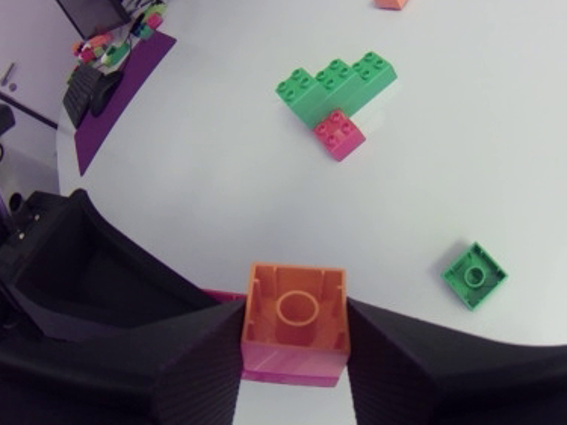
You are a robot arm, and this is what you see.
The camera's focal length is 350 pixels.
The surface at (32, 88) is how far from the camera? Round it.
Roughly 1.92 m.
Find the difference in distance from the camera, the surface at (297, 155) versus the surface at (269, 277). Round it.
Roughly 0.21 m.
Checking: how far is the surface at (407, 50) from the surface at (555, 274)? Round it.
Roughly 0.24 m.
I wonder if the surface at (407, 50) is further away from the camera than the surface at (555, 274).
Yes.
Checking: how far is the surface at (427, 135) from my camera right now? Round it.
Roughly 0.26 m.
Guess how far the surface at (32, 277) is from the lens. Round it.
Roughly 0.09 m.
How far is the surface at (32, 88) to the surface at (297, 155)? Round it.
Roughly 2.61 m.
